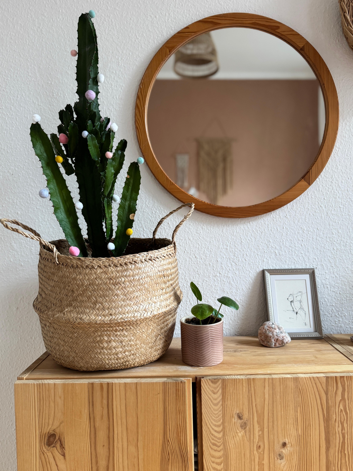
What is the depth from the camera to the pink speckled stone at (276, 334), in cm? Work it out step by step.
Opposite edges: (258, 337), (290, 337)
Physical size parallel to the image plane ≈ 8.9 cm
Size in the image = 290 − 258 = 32 px
Focal length ≈ 350 px
Depth = focal length × physical size / size in the image = 350 × 8.9 / 32 = 97.3 cm
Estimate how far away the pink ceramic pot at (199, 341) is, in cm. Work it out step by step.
Opposite edges: (187, 317), (187, 364)
Physical size parallel to the image plane ≈ 11.3 cm
Size in the image = 364 − 317 = 47 px
Depth = focal length × physical size / size in the image = 350 × 11.3 / 47 = 84.1 cm
